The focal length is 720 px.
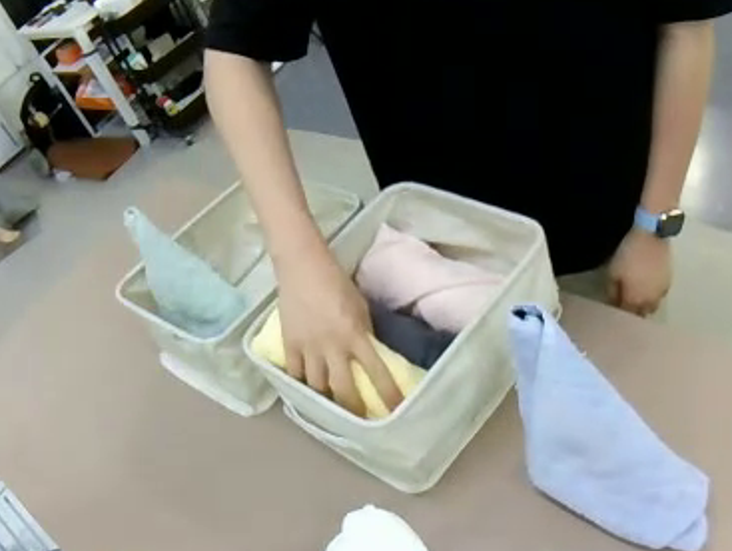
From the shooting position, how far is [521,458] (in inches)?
27.68

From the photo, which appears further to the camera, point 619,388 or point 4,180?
point 4,180

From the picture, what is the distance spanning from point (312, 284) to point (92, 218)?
2.721 m

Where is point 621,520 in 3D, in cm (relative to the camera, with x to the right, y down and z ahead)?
(22.9, 21.1, 59.2)

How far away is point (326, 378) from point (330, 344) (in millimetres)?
36

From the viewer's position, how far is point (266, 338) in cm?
77.5

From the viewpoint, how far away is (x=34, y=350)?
3.629ft

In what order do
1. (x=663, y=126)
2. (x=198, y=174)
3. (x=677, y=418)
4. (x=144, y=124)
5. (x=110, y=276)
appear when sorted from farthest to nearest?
(x=144, y=124), (x=198, y=174), (x=110, y=276), (x=663, y=126), (x=677, y=418)

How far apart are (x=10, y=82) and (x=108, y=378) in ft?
12.201

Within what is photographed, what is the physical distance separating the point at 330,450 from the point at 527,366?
282 mm

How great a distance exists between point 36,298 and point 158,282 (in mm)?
2272

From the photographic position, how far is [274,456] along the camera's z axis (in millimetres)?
803

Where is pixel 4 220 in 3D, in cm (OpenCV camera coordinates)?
(-175.8, -30.8, 326.4)

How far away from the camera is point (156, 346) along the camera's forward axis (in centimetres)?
100.6

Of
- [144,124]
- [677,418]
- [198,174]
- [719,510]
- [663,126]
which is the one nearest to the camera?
[719,510]

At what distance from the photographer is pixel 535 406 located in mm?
602

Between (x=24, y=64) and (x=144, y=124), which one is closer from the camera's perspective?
(x=144, y=124)

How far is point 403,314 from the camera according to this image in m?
0.793

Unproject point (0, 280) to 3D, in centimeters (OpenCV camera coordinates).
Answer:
(-168.2, -1.3, 307.8)

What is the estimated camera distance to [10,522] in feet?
3.441

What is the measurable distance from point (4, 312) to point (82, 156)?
1.001m

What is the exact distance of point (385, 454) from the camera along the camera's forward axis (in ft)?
2.186

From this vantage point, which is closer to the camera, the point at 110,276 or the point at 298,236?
the point at 298,236
